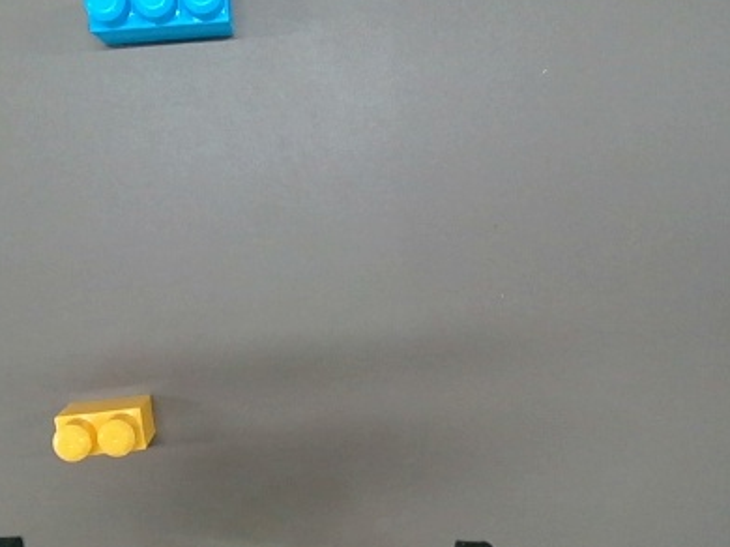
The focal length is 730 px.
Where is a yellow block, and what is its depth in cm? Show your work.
Location: (92, 426)
Endpoints: (55, 435), (152, 422)
Span in pixels = √((152 − 55)² + (435 − 422)²) = 98 px
Real span ≈ 6.6 cm
Depth = focal length × real span / span in pixels = 730 × 6.6 / 98 = 49.2 cm
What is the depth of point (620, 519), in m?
0.56
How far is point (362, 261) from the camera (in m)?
0.54
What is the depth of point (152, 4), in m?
0.47
